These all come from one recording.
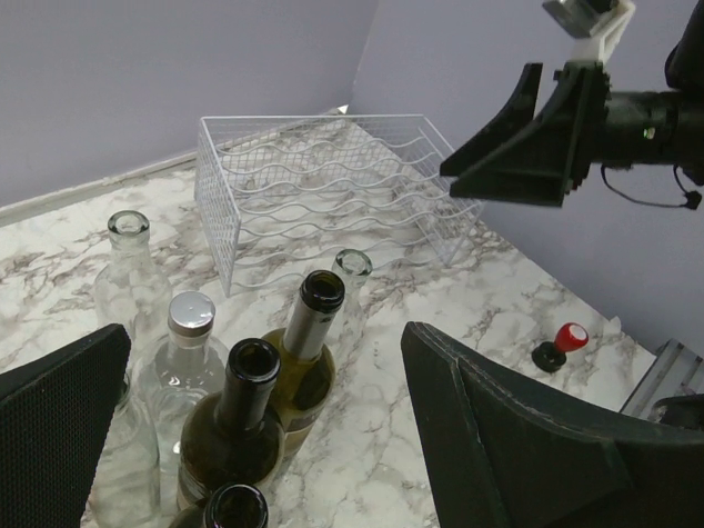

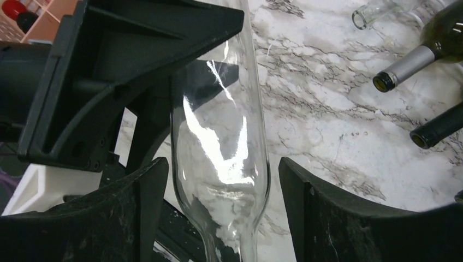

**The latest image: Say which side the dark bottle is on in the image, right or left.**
right

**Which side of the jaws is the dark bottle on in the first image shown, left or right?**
left

